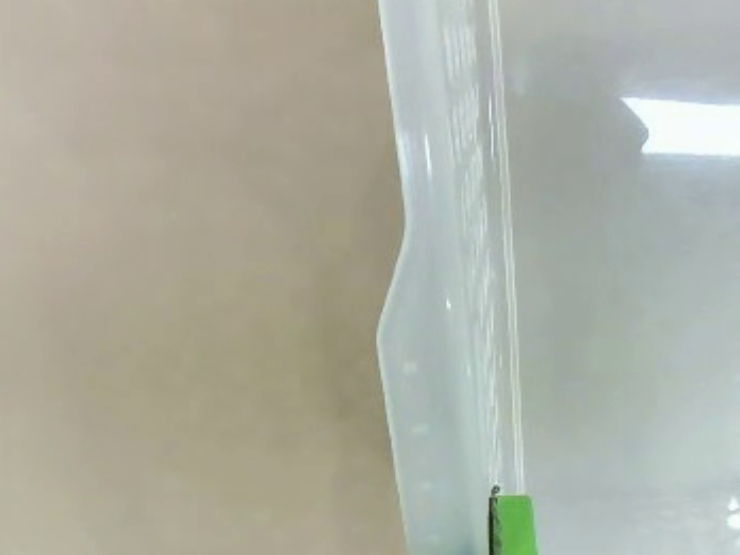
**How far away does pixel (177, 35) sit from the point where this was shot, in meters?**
~0.181 meters.

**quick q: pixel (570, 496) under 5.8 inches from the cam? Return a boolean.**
False

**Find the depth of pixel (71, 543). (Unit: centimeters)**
~25.0 centimeters.

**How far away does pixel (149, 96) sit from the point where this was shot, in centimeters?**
~18.8 centimeters.

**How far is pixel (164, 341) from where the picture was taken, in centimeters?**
~21.3 centimeters.

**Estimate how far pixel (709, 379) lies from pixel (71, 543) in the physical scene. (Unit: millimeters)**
~218 millimeters.

